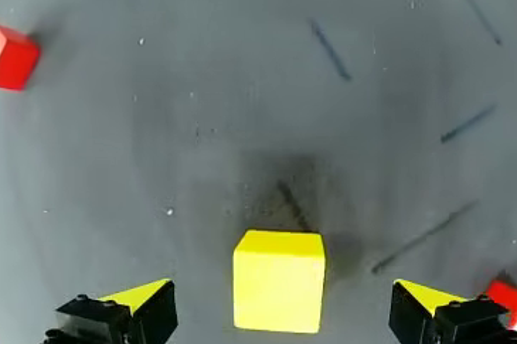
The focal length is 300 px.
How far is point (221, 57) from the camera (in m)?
0.119
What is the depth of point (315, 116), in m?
0.119
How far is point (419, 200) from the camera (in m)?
0.120
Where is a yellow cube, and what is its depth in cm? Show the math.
Position in the image: (279, 266)
Edge pixels: (234, 279), (323, 284)
Span in pixels = √((323 − 234)² + (284 − 279)²) = 89 px
Actual span ≈ 2.9 cm
Depth = focal length × actual span / span in pixels = 300 × 2.9 / 89 = 9.8 cm
